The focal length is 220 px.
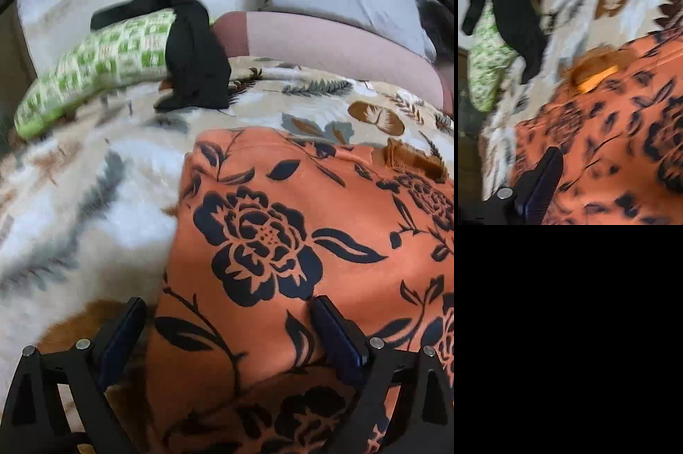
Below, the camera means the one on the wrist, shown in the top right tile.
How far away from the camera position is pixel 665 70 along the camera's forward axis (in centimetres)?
17.2

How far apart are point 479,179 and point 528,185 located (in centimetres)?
136.3

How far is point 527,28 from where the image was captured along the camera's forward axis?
1.894 ft

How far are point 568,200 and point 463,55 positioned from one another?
139.6 cm

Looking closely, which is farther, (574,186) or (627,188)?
(574,186)

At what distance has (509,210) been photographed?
7.9cm

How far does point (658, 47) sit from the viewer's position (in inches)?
7.30

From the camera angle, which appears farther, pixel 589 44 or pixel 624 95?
pixel 589 44

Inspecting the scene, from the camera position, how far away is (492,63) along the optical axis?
0.698m

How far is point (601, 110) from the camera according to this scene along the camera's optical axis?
230mm

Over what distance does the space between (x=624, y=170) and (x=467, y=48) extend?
1.459 metres

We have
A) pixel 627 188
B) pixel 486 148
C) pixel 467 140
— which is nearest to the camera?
pixel 627 188

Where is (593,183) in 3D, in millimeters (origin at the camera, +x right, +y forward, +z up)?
(20, 204, -70)

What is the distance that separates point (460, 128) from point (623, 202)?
1.317m

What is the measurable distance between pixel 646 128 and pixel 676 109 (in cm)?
3.3

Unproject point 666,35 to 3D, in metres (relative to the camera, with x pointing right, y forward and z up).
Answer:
(0.094, 0.193, 0.077)

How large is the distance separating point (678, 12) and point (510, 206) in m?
0.248

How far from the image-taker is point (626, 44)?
0.828 feet

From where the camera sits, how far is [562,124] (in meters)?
0.304

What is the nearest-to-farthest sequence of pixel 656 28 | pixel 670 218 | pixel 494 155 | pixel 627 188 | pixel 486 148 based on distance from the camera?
pixel 670 218 < pixel 627 188 < pixel 656 28 < pixel 494 155 < pixel 486 148

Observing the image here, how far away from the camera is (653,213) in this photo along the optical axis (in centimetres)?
14.8

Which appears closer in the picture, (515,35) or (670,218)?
(670,218)

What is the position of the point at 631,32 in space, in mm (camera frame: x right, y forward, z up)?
(82, 274, 110)
